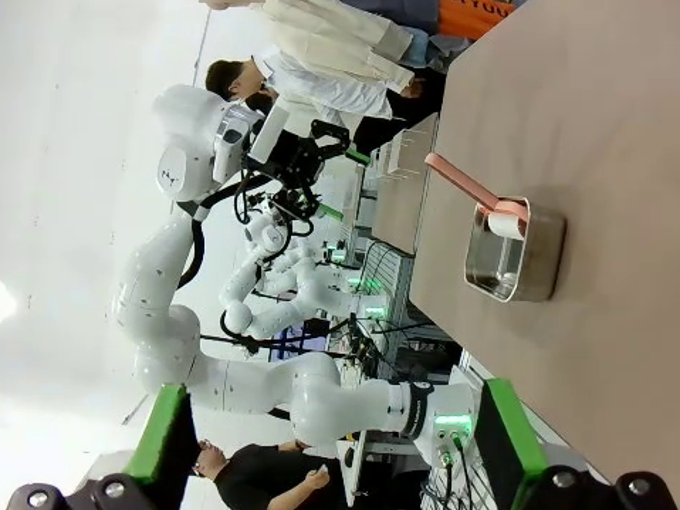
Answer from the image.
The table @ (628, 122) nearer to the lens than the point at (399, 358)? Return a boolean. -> True
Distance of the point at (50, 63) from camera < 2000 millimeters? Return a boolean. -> False
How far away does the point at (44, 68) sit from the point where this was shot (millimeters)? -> ~3994 millimeters
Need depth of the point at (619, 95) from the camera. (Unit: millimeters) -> ~484 millimeters
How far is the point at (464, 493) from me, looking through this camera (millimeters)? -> ~1010 millimeters
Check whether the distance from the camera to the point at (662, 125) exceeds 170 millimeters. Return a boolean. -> True
